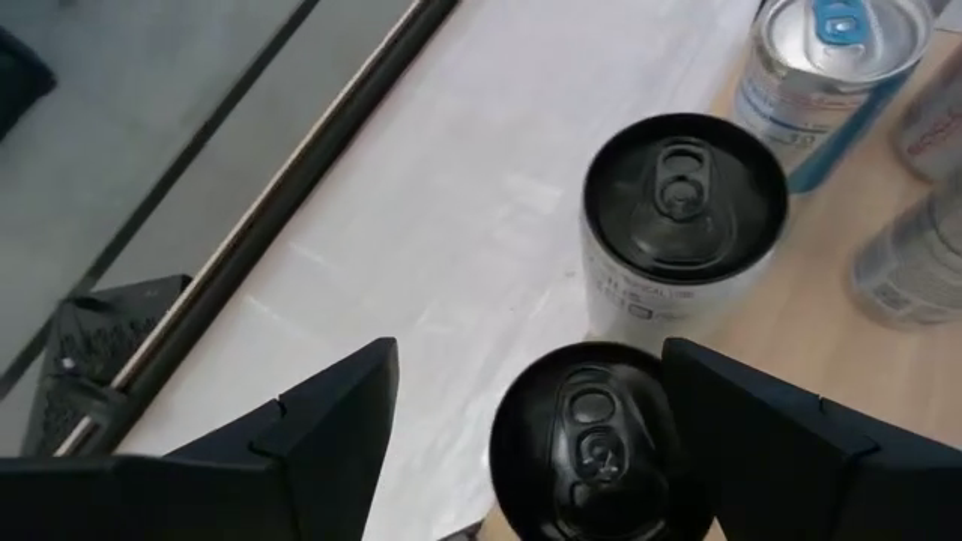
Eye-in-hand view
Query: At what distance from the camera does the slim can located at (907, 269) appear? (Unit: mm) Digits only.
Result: 213
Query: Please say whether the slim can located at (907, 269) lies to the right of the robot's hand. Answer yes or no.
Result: Yes
